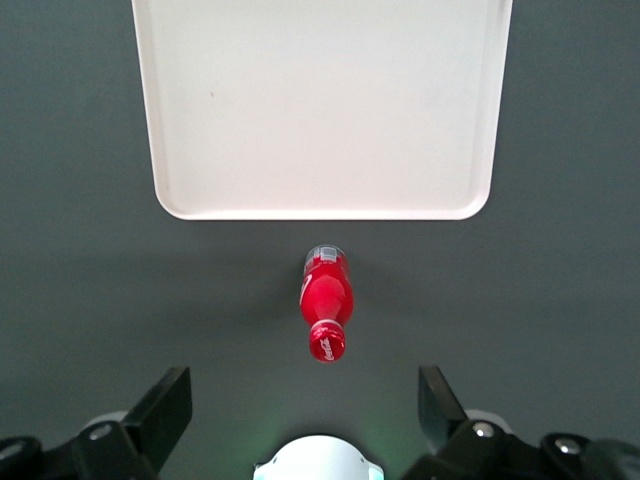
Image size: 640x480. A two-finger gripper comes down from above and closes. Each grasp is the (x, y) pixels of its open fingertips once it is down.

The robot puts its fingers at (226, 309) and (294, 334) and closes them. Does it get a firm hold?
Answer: No

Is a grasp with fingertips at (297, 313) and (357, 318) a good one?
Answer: Yes

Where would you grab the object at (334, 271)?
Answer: [[291, 317], [362, 333]]

